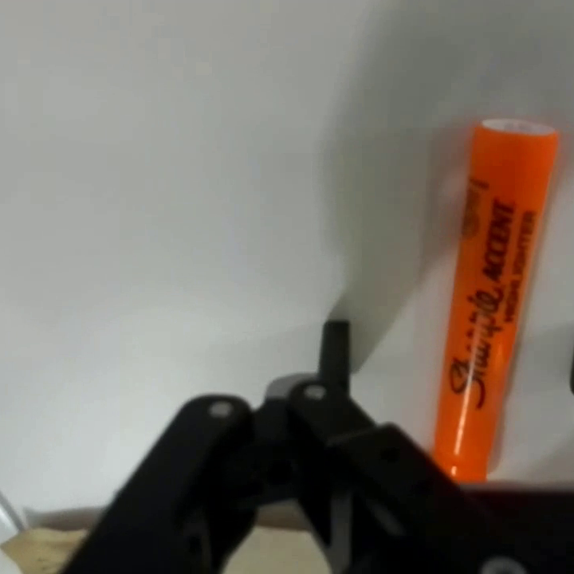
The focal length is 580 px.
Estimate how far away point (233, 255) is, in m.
0.152
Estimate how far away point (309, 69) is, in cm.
13.3
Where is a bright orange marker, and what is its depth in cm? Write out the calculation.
Pixel: (513, 142)
Endpoints: (452, 295), (522, 304)
Size in the image = √((522 − 452)² + (304 − 295)²) = 71 px
Actual size ≈ 1.7 cm
Distance from the camera = focal length × actual size / size in the image = 580 × 1.7 / 71 = 13.9 cm
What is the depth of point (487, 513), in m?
0.079
